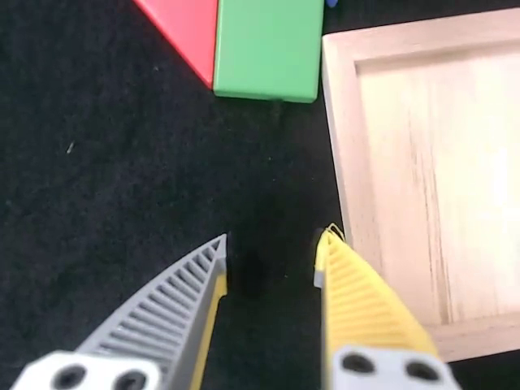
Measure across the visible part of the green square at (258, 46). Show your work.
True span ~ 3.4 cm
Opposite edges: (216, 44), (320, 51)
Apparent span = sqrt((320 - 216)**2 + (51 - 44)**2) = 104 px
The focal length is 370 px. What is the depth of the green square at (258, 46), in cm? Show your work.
Depth = focal length * true span / apparent span = 370 * 3.4 / 104 = 12.1 cm
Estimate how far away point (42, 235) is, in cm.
12.8
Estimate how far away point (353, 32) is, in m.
0.126
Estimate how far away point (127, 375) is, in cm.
6.9
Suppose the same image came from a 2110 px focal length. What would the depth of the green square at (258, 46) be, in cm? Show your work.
Depth = focal length * true span / apparent span = 2110 * 3.4 / 104 = 69.0 cm
